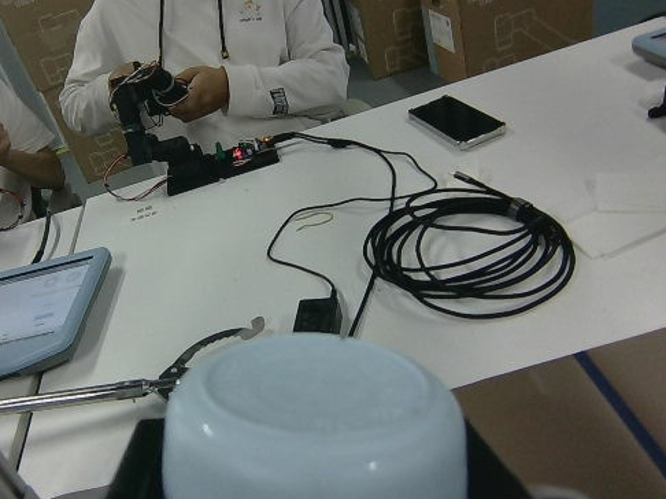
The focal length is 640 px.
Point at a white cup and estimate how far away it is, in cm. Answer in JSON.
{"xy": [324, 440], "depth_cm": 10.3}
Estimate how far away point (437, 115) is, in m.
1.017
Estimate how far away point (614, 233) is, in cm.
70.7
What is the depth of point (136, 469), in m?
0.127
